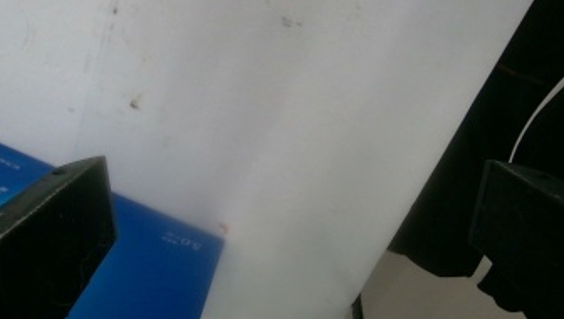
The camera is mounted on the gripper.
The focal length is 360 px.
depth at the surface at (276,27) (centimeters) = 28.5
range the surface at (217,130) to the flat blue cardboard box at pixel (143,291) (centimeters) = 14.0
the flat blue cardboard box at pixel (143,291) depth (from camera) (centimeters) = 23.8
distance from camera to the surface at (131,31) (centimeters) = 28.5
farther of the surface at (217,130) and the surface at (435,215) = surface at (435,215)
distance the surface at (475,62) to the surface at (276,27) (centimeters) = 15.8
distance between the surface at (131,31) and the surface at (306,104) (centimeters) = 15.5
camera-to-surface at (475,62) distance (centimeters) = 29.3
